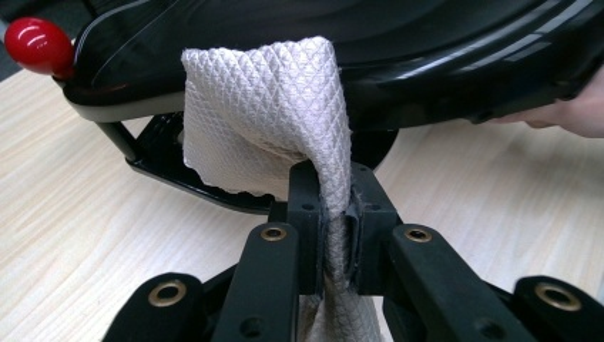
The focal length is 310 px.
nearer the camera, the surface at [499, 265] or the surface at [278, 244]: The surface at [278, 244]
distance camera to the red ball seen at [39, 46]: 16.7 centimeters
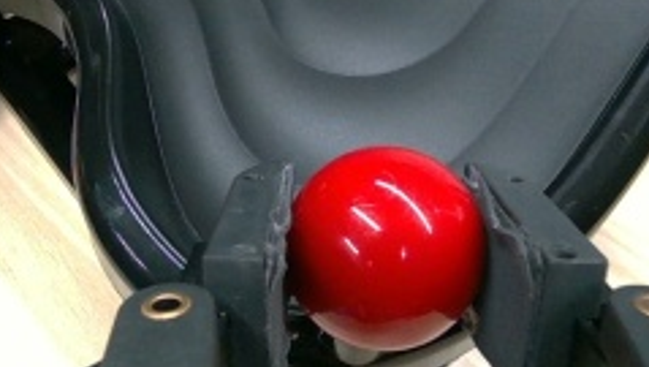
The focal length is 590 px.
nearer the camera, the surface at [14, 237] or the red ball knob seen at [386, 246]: The red ball knob seen at [386, 246]
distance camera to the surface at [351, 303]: 8.6 centimeters
